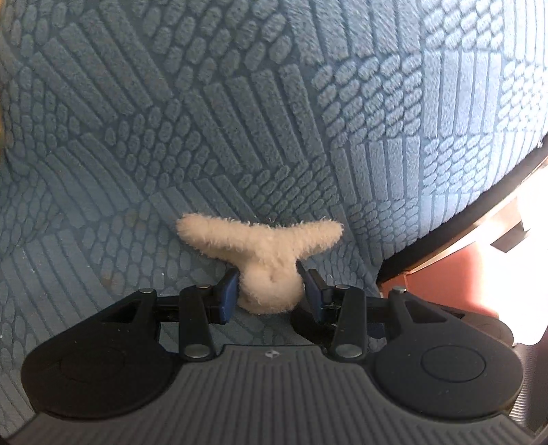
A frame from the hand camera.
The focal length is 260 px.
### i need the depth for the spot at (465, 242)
It's roughly 18.9cm from the lens.

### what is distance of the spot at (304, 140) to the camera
It's about 13.6cm away.

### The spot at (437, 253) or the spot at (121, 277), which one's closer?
The spot at (121, 277), I think.

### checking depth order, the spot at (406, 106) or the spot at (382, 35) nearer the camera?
Going with the spot at (382, 35).

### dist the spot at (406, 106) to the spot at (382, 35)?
Close to 4.4cm.

